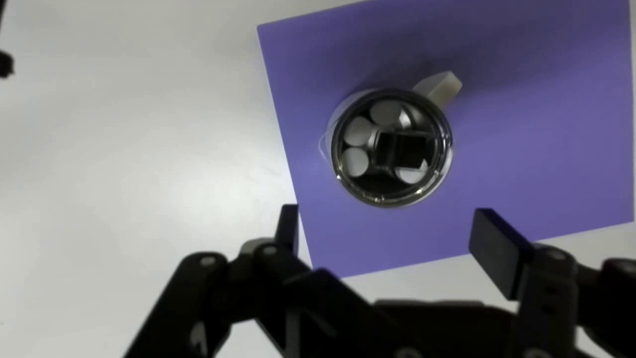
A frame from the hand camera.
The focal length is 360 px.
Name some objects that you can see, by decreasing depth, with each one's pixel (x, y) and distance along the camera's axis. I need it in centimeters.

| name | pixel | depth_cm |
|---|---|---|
| purple paper sheet | [541, 120] | 34.6 |
| white cylinder | [355, 161] | 26.2 |
| white cylinder | [409, 176] | 26.0 |
| white cylinder | [358, 133] | 25.9 |
| white cylinder | [385, 113] | 25.4 |
| metal mug | [424, 103] | 24.6 |

